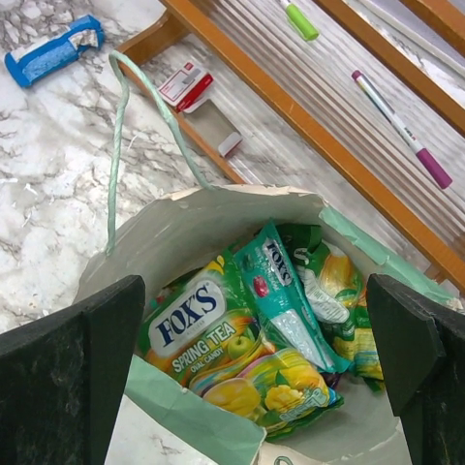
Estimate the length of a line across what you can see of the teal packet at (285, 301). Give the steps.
Actual size ≈ 12.4 cm
Opposite edges: (252, 240), (324, 371)
Size in pixels = √((324 − 252)² + (371 − 240)²) = 149 px
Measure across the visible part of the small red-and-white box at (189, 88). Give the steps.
Actual size ≈ 4.5 cm
Opposite edges: (174, 73), (198, 97)
Size in pixels = √((198 − 174)² + (97 − 73)²) = 34 px
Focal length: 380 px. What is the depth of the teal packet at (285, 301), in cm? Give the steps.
Depth = focal length × actual size / size in pixels = 380 × 12.4 / 149 = 31.6 cm
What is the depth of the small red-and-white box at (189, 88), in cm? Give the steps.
Depth = focal length × actual size / size in pixels = 380 × 4.5 / 34 = 50.3 cm
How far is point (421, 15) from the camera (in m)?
0.231
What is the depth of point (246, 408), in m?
0.295
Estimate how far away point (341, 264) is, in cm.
30.9
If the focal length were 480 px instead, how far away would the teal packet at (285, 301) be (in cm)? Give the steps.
Depth = focal length × actual size / size in pixels = 480 × 12.4 / 149 = 39.9 cm
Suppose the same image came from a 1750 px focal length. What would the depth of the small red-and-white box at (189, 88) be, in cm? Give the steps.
Depth = focal length × actual size / size in pixels = 1750 × 4.5 / 34 = 231.6 cm
